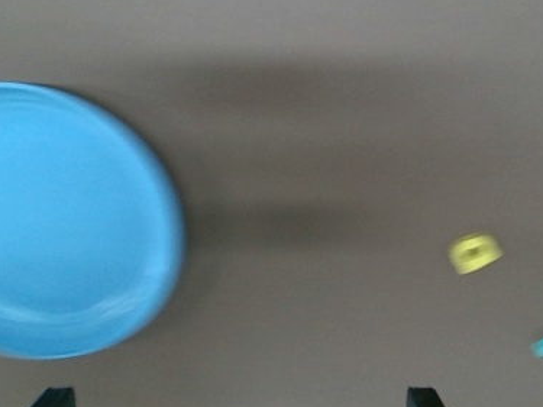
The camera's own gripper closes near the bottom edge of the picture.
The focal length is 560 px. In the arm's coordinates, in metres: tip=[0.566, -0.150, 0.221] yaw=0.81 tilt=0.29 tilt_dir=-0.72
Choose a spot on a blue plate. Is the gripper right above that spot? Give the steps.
Blue plate: at (20, 217)
Where the gripper would land: (257, 153)
Gap right in the picture ≈ -0.164 m
Gap up in the picture ≈ -0.040 m
Picture right, in the arm's axes = (cos(yaw), sin(yaw)) = (cos(0.81), sin(0.81)) = (0.689, 0.724)
Picture up, in the arm's axes = (-sin(yaw), cos(yaw)) = (-0.724, 0.689)
Move = gap right * picture right + gap up * picture up = -0.164 * (0.689, 0.724) + (-0.040) * (-0.724, 0.689) = (-0.084, -0.146) m
Goal = tip + move = (0.566, -0.150) + (-0.084, -0.146) = (0.482, -0.296) m
Distance to move = sqrt((-0.084)^2 + (-0.146)^2) = 0.168 m
Lined up (within 0.02 m)? 0.168 >= 0.02, so no
